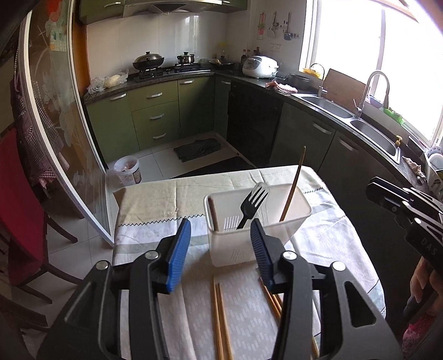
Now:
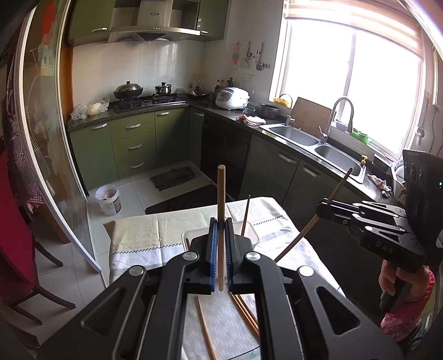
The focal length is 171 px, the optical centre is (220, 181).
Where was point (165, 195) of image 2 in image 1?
[189, 166]
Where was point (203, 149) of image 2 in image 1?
[229, 119]
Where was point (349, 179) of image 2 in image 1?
[387, 157]
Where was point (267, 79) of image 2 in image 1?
[296, 49]
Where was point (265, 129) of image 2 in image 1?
[297, 97]
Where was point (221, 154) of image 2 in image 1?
[249, 124]
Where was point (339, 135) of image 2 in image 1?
[373, 111]
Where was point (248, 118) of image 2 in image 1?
[279, 85]
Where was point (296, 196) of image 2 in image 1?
[329, 171]
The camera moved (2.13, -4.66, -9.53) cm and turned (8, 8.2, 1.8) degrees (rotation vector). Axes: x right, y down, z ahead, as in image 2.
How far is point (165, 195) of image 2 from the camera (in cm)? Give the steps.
Same point in image 1: (189, 166)
Lens distortion: small
With the camera's turn undone = (189, 166) rotated by (-8, -8.2, -1.8) degrees = (163, 191)
Disparity in y = 191 - 195 = -4 px, too small to triangulate
Estimated depth ≈ 165.3 cm
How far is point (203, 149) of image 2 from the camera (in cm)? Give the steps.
Same point in image 1: (229, 119)
Lens distortion: small
With the camera's turn undone = (229, 119) rotated by (-8, -8.2, -1.8) degrees = (203, 145)
Disparity in y = 145 - 149 = -4 px, too small to triangulate
Estimated depth ≈ 173.9 cm
